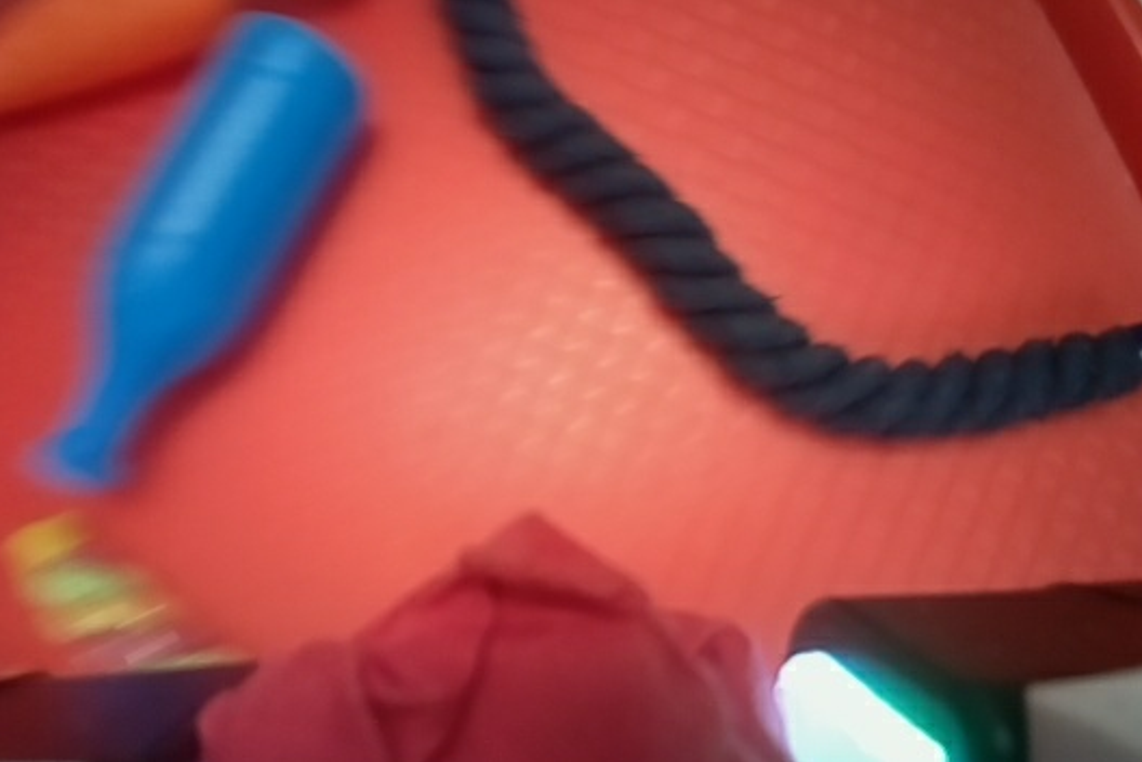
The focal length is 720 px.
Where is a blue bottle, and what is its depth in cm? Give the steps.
Pixel: (206, 237)
Edge pixels: (64, 484), (319, 39)
Size in the image = √((319 - 64)² + (484 - 39)²) = 513 px
Actual size ≈ 11.3 cm
Depth = focal length × actual size / size in the image = 720 × 11.3 / 513 = 15.9 cm
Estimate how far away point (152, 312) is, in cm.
15.0
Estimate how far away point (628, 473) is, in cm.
16.5
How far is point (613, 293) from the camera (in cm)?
16.9
